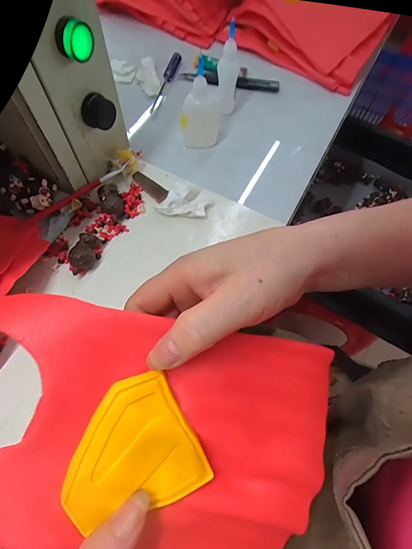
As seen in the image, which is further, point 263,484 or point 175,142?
point 175,142

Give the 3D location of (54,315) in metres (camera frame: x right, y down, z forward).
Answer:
(-0.078, 0.021, 0.159)

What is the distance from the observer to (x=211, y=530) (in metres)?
0.177

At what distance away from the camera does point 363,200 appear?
0.728 metres

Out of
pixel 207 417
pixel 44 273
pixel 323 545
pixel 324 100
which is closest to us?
pixel 207 417

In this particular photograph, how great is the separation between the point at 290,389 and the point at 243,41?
1.702 feet

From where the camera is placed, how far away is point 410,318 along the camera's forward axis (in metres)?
0.506

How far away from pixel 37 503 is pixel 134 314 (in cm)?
10.4

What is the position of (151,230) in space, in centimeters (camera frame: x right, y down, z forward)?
(-6.0, -4.8, 34.0)

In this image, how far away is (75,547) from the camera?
157 millimetres

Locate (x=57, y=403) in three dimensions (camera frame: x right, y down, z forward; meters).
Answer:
(-0.074, 0.064, 0.153)

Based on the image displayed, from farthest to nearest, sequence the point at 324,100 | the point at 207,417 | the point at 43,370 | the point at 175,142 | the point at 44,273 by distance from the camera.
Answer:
the point at 324,100 → the point at 175,142 → the point at 44,273 → the point at 207,417 → the point at 43,370

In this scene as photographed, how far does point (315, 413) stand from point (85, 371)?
0.147 meters

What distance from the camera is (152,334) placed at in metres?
0.174

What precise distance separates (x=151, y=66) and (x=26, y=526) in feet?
1.687

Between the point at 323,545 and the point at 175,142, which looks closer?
the point at 323,545

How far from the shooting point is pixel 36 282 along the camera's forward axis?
1.020 feet

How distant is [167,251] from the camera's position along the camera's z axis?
330mm

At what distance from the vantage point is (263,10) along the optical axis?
1.435 feet

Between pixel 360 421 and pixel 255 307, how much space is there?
171 mm

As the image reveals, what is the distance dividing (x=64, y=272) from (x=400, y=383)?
0.308 meters

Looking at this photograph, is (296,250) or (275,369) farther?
(275,369)

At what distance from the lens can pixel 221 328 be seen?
157 millimetres
